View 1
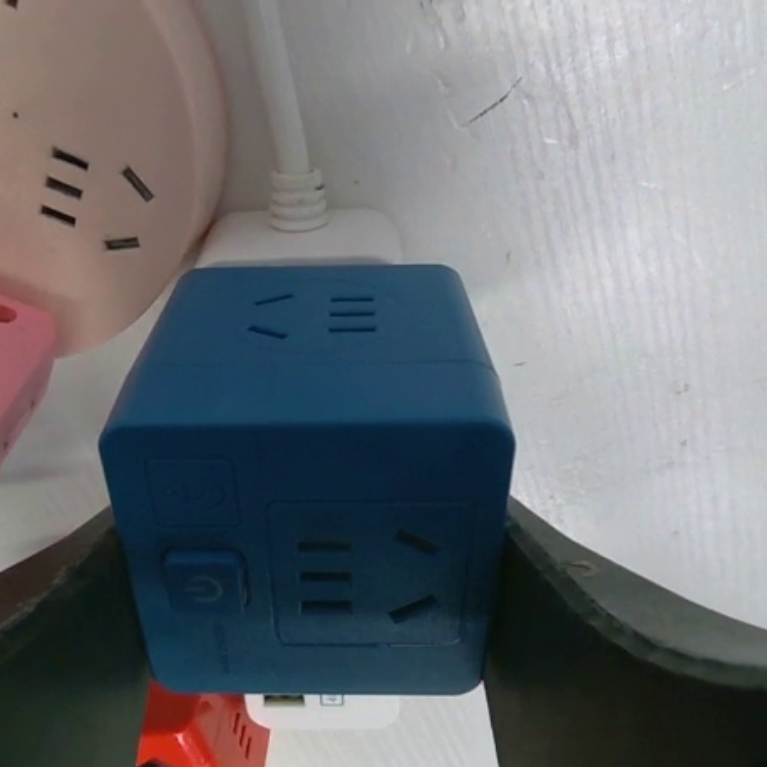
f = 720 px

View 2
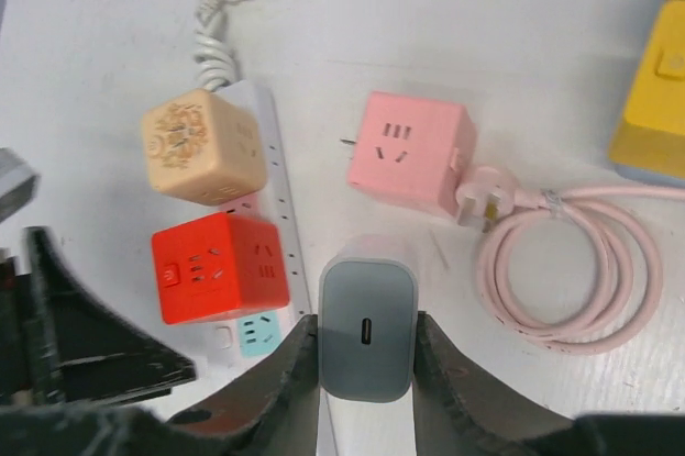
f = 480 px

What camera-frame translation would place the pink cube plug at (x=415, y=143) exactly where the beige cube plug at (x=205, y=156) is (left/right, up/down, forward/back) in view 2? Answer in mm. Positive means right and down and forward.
[-126, +4, +14]
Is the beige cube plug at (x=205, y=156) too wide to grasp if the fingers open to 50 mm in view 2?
Yes.
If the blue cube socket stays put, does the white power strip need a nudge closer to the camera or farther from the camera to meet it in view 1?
closer
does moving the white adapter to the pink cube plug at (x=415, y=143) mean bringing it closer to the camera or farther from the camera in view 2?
farther
